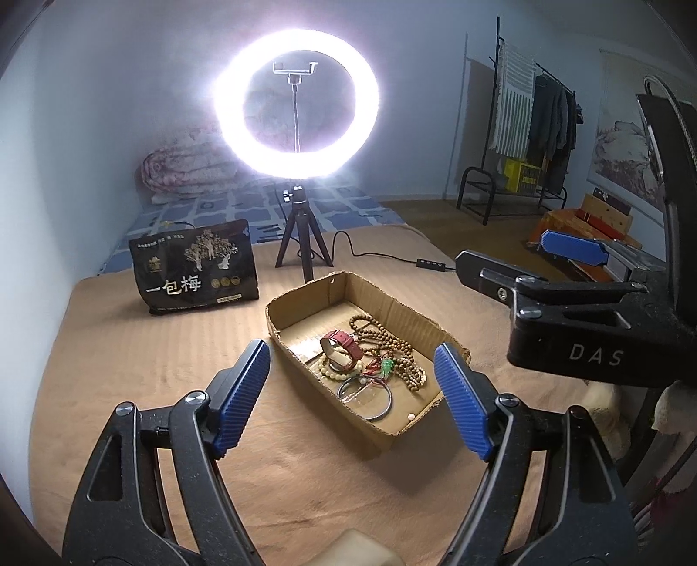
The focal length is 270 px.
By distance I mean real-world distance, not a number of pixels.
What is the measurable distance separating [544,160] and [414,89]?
1.358 meters

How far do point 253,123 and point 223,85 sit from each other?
0.088 metres

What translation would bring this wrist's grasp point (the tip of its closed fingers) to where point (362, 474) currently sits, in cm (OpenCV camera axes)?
(1.5, 19.0, 11.0)

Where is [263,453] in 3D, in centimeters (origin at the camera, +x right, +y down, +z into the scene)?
(-10.0, 20.8, 25.1)

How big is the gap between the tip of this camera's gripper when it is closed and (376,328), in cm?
31.2

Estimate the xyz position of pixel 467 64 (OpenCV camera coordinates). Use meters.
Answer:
(0.970, -1.729, 1.542)

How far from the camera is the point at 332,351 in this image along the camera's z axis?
1.238 ft

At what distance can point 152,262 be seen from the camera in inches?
15.11

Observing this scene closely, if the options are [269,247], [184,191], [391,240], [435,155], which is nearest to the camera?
[269,247]

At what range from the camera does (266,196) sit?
1033mm

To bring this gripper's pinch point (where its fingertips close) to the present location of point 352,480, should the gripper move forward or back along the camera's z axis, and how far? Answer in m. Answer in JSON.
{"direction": "forward", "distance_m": 0.103}

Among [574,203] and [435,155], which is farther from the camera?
[574,203]

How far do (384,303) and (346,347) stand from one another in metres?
0.122

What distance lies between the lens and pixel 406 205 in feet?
6.637

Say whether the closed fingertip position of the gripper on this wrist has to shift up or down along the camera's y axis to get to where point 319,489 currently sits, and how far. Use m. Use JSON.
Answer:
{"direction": "down", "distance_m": 0.199}

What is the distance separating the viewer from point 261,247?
0.647 m

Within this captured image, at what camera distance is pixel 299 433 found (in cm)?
27.8

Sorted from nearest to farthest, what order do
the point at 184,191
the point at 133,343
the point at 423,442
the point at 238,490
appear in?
1. the point at 238,490
2. the point at 423,442
3. the point at 133,343
4. the point at 184,191

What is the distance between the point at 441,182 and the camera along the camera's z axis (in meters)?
2.134

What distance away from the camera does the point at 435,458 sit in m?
0.256

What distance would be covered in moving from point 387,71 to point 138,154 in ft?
5.224

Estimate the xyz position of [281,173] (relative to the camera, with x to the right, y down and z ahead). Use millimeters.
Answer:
(-113, -169, 417)

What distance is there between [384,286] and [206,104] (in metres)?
1.371

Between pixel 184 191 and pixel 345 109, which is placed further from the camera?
pixel 184 191

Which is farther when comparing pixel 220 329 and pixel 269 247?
pixel 269 247

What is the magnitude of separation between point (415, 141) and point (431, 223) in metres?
0.683

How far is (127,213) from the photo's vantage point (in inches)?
30.41
